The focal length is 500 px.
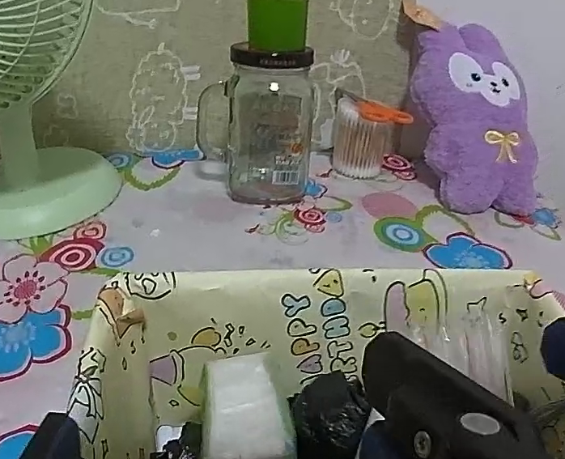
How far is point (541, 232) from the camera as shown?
472 millimetres

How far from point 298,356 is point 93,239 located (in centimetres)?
25.2

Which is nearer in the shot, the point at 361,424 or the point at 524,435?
the point at 524,435

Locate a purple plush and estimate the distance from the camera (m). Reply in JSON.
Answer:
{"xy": [483, 124], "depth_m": 0.471}

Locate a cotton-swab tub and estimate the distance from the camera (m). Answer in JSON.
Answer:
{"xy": [358, 136], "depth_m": 0.510}

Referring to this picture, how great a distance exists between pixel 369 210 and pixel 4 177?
0.35m

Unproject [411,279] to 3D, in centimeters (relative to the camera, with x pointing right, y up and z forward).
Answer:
(5.5, -2.0, 20.6)

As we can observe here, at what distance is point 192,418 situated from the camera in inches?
8.70

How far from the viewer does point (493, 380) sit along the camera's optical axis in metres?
0.23

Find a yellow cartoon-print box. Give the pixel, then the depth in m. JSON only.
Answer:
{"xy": [91, 375], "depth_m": 0.144}

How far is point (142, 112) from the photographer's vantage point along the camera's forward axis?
54.4cm

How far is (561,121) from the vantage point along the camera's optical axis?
622mm

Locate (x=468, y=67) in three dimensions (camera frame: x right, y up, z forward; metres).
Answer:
(0.199, 0.174, 0.486)

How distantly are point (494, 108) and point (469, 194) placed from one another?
9.6cm

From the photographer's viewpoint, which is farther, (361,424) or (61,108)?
(61,108)

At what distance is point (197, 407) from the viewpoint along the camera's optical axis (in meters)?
0.22

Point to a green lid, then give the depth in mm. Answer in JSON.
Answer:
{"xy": [278, 23], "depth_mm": 395}

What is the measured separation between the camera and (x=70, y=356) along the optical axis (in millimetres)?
277

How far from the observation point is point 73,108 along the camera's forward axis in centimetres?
52.7

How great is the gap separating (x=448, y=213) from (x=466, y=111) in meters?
0.11

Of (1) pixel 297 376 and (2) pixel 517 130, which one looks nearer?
(1) pixel 297 376
